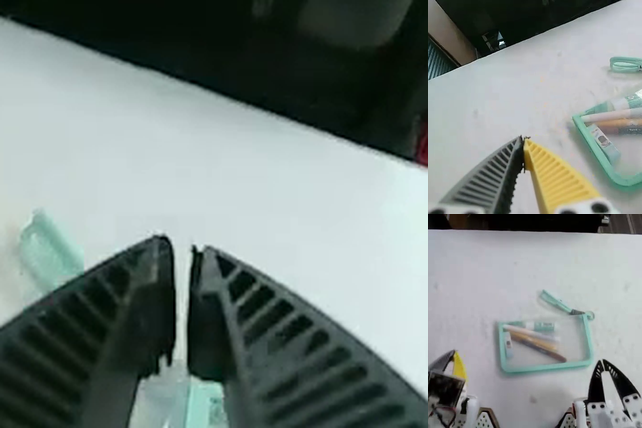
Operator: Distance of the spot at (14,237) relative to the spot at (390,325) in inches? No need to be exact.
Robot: 9 inches or so.
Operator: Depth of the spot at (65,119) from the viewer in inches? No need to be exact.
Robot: Its depth is about 23 inches.
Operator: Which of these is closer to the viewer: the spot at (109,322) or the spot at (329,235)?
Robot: I'd say the spot at (109,322).
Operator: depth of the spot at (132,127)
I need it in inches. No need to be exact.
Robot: It's 23 inches away.
